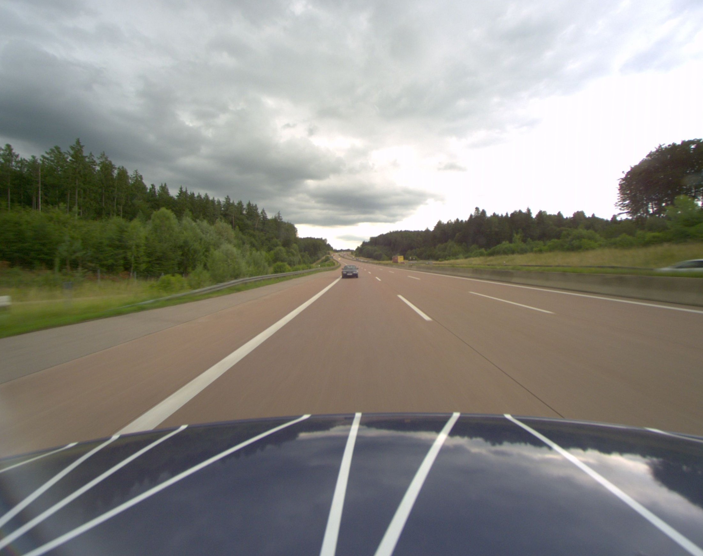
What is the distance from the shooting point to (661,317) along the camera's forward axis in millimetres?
7653

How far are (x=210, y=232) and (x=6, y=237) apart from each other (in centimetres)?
3388

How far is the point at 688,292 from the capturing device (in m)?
8.63

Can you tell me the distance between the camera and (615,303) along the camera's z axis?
10.2m

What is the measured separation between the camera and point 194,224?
195 ft

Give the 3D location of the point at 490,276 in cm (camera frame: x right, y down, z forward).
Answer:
(1080, -17, 2219)

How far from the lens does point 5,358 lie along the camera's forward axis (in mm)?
6120

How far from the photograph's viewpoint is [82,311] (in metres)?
10.7

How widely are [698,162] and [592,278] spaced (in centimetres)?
10740

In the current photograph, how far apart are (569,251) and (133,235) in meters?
69.2

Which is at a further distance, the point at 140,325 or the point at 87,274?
the point at 87,274

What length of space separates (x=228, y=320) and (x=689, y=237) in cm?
5032

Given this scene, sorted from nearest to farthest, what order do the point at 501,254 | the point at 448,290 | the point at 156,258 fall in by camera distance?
the point at 448,290 < the point at 156,258 < the point at 501,254

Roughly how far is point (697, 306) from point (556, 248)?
2249 inches

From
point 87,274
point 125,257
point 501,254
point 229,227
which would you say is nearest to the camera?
point 87,274

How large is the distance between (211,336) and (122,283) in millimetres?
35958

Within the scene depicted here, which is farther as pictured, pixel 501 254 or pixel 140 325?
pixel 501 254

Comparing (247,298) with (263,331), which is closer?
(263,331)

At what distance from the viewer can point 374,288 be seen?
18599 mm

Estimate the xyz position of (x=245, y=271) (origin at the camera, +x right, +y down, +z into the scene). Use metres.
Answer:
(-10.28, -0.66, 28.73)

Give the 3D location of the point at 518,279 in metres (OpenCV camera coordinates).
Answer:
(10.64, 0.07, 18.12)

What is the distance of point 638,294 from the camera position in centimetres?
1020

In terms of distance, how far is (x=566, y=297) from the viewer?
467 inches
